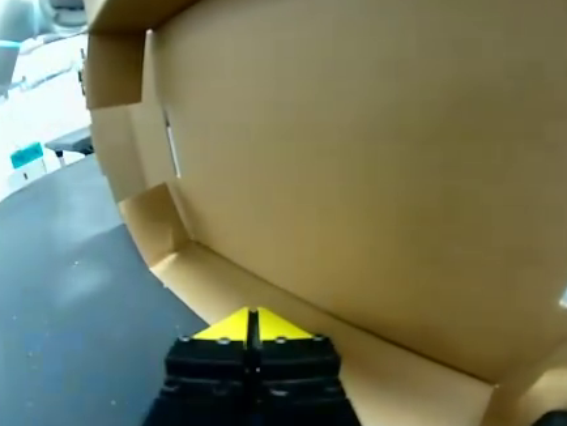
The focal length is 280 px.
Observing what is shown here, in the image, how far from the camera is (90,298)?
0.130 m

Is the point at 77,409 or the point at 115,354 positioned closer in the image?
the point at 77,409

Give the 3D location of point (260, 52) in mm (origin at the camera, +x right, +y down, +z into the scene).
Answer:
(-7, -55, 83)

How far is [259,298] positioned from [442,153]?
0.330ft

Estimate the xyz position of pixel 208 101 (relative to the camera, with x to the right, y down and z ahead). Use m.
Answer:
(-0.032, -0.049, 0.110)

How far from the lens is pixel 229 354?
7.0 cm

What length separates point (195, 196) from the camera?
146mm

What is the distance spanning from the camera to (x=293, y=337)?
0.087m

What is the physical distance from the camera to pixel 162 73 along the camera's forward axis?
12.3 centimetres

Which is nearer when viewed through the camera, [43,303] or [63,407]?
[63,407]

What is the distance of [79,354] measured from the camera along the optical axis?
9.4cm

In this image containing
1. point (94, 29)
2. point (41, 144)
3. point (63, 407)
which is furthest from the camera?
point (41, 144)

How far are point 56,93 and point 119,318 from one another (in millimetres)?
2446

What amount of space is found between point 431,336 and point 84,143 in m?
1.243

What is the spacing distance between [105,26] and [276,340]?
163mm

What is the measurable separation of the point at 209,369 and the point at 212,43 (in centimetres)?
11.7

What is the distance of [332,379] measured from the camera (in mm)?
69

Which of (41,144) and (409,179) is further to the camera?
(41,144)

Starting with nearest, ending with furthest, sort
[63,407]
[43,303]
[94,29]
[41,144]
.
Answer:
[63,407]
[94,29]
[43,303]
[41,144]

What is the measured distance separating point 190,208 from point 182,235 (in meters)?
0.024

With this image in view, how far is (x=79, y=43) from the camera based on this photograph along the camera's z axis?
1285 millimetres

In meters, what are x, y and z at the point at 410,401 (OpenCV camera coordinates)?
(0.048, 0.067, 0.073)

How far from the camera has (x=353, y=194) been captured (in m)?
0.084
